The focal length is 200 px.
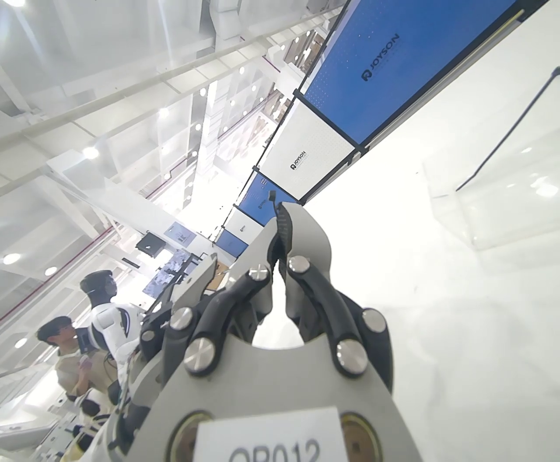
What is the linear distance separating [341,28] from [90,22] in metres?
3.681

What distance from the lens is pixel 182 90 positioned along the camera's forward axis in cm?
368.9

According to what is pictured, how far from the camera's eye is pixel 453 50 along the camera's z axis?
3.830ft

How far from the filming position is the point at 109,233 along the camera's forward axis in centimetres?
425.3

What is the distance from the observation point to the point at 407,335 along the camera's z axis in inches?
6.14

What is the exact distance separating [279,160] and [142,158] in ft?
11.195

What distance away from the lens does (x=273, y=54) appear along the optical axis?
511.3cm

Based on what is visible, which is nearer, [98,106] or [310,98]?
[310,98]

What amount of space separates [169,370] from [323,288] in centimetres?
5.6

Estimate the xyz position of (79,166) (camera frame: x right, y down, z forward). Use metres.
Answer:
(-3.233, -0.762, 2.949)

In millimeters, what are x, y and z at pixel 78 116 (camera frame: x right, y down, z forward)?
(-3258, -1528, 2945)

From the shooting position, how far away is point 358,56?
4.434 feet

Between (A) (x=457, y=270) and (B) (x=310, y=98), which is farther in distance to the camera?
(B) (x=310, y=98)

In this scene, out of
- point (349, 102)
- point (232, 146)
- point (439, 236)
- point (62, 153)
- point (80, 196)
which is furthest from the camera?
point (232, 146)

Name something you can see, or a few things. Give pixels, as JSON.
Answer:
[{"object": "clear plastic tray", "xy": [495, 218]}]

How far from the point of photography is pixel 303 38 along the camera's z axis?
209.83 inches

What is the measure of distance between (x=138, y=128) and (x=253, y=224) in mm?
2834

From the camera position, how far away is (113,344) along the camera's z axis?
1.010 meters
